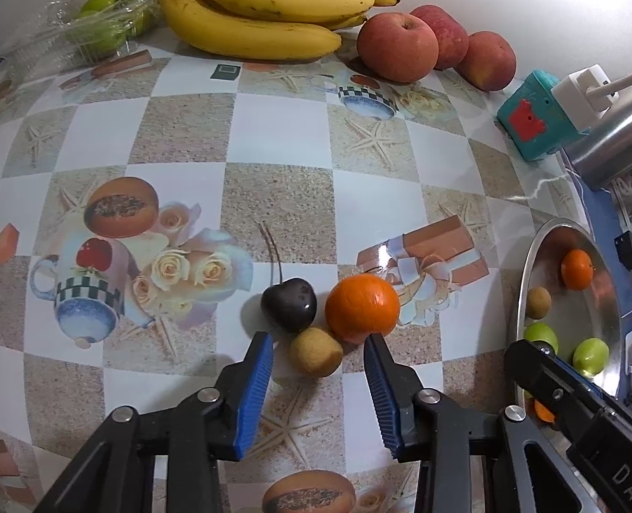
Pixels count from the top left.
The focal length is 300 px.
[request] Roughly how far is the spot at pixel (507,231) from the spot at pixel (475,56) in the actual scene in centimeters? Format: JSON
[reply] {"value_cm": 21.3}
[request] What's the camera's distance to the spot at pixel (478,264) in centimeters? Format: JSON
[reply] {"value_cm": 19.3}
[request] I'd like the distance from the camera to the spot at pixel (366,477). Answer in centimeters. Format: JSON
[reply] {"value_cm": 13.5}
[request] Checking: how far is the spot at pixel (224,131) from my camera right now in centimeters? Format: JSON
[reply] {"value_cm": 17.5}
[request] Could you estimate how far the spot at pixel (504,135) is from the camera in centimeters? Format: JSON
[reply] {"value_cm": 25.8}
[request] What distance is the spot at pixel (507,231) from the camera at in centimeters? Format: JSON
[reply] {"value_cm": 21.1}
